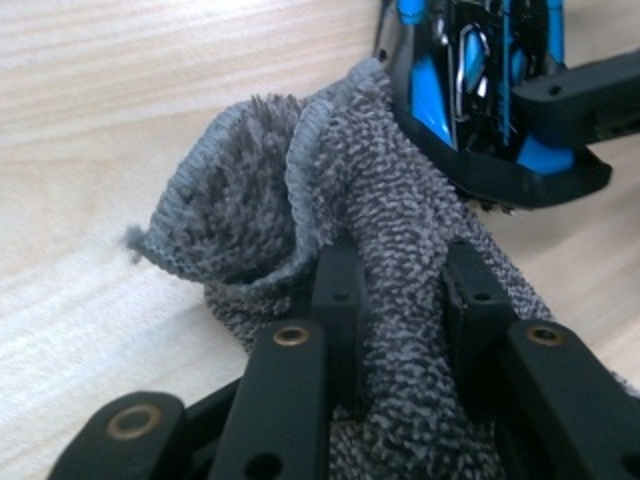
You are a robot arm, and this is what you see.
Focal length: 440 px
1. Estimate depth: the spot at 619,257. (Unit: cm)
15 centimetres
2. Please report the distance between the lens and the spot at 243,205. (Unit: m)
0.08 metres
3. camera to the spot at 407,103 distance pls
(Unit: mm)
109 millimetres
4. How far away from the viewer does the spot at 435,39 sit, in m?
0.13 metres
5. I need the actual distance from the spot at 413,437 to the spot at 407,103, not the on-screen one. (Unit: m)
0.08 metres
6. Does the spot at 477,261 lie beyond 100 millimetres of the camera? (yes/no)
No
